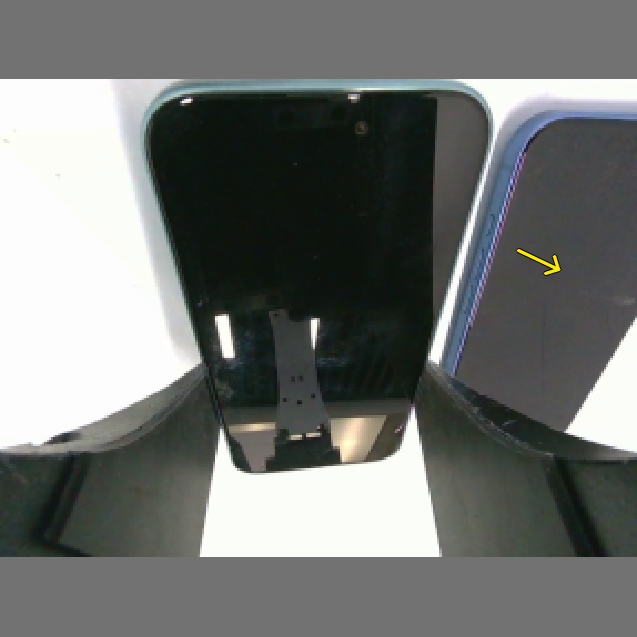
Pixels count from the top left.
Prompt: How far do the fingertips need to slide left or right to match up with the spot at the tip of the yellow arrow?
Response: Right 3.3 in

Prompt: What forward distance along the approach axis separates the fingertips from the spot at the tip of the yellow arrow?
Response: 0.7 in

